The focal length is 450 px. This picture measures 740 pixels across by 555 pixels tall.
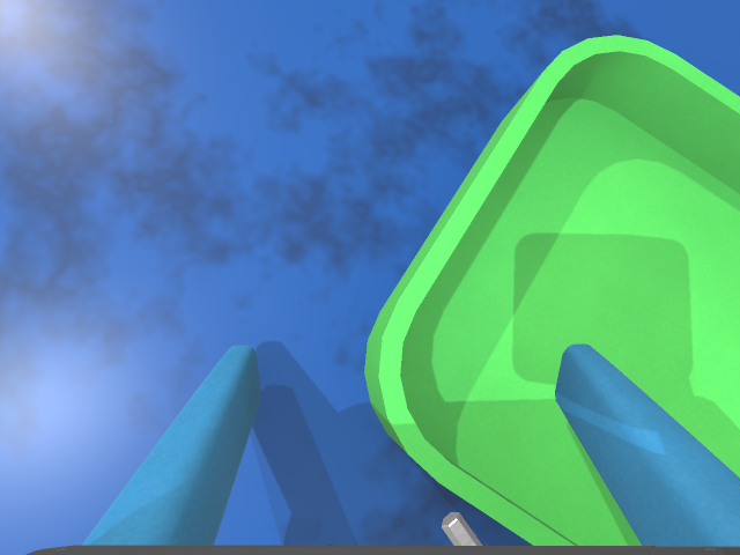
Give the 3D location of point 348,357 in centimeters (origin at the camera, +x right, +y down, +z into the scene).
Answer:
(-0.5, 2.1, 11.5)

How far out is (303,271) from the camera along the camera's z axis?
0.383 ft

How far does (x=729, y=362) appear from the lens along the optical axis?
125mm

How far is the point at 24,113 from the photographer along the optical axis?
11.4 cm

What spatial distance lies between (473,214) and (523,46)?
71mm

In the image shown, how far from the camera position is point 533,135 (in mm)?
129

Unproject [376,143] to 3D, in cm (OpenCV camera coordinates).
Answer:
(0.2, -3.7, 12.6)

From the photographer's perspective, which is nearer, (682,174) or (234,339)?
(234,339)

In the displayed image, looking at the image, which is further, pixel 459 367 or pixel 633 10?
pixel 633 10

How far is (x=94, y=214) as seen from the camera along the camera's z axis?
0.367 ft

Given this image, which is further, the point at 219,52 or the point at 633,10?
the point at 633,10

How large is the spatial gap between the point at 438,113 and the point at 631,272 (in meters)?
0.070

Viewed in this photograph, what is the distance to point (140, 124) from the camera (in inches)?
4.63

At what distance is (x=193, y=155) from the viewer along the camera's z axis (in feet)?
0.387

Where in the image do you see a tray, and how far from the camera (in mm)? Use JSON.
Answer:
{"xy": [639, 273], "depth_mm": 126}

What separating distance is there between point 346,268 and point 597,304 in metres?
0.069

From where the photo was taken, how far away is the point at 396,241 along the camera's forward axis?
0.399 ft

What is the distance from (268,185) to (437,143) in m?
0.049
